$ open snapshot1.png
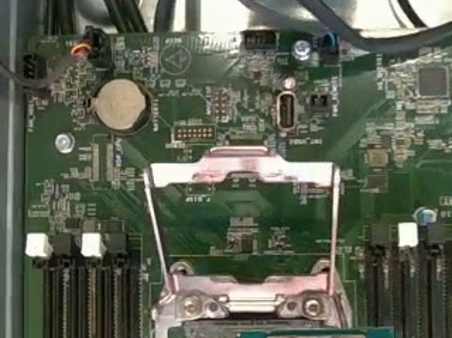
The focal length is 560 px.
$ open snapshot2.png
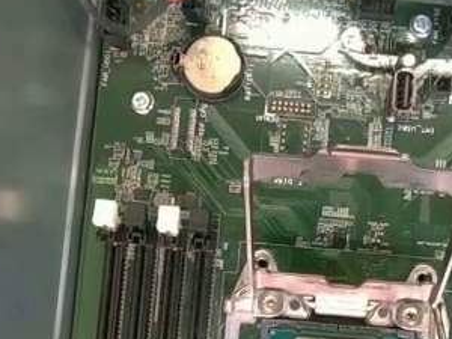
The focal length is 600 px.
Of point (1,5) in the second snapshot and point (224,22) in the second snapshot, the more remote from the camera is point (224,22) in the second snapshot.
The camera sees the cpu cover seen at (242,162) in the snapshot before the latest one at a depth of 219 mm.
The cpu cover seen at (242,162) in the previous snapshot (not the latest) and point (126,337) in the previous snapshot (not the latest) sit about 81 mm from each other.
